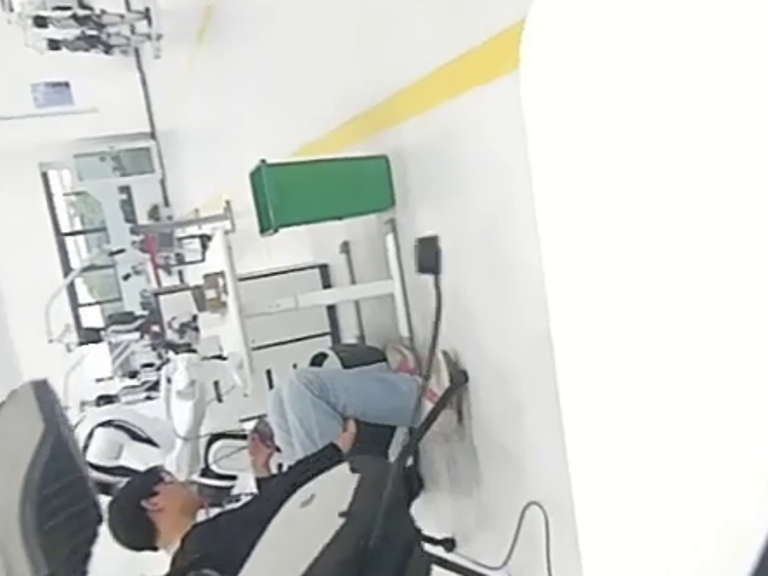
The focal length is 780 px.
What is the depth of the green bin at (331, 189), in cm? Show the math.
Actual size: about 47.3 cm
Opposite edges: (253, 201), (392, 176)
Apparent size = sqrt((392 - 253)^2 + (201 - 176)^2) = 141 px
Distance from the camera = focal length * actual size / apparent size = 780 * 47.3 / 141 = 261.7 cm
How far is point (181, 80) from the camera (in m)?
5.856
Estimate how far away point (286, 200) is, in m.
2.518
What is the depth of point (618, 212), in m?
0.423
